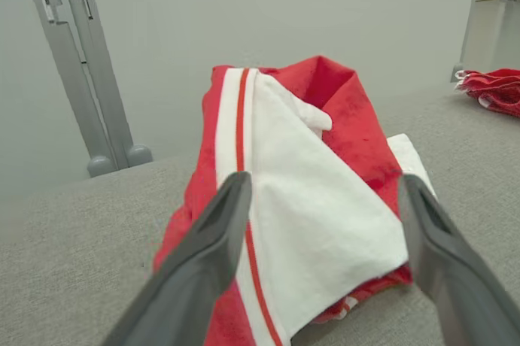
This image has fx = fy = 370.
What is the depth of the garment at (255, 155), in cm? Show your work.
Real size: about 14.2 cm
Edge pixels: (226, 66), (311, 320)
Size in the image = sqrt((311 - 226)^2 + (320 - 66)^2) = 268 px
Distance = focal length * real size / size in the image = 370 * 14.2 / 268 = 19.6 cm
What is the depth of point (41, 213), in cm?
30.8
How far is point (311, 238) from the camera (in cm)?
18.1
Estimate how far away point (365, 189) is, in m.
0.190
